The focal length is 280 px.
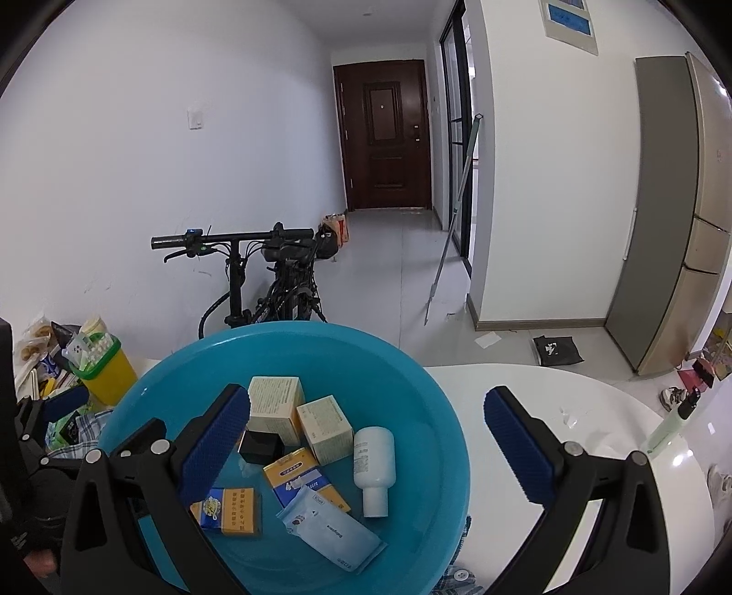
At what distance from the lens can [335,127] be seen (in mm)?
3104

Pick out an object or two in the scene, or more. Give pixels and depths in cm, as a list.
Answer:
- door (382,133): 328.6 cm

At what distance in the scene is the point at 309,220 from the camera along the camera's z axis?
2.44m

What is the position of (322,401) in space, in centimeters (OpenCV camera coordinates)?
(-4.4, 10.1, 28.5)

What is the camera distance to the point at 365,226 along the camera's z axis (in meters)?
3.35

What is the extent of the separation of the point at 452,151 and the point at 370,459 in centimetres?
285.1

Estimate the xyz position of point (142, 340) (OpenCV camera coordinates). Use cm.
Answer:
(-75.1, 11.6, 72.5)

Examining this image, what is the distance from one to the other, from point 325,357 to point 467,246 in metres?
2.33

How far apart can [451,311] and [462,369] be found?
4.735 ft

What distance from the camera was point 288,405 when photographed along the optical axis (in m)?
0.27

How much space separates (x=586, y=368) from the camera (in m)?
1.13

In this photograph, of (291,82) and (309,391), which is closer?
(309,391)

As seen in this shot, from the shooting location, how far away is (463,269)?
2.21m

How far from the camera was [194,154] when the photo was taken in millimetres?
906

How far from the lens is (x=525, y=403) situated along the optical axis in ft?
1.00

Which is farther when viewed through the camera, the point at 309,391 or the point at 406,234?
the point at 406,234

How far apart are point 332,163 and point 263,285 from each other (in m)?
2.16

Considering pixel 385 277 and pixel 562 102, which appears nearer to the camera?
pixel 562 102
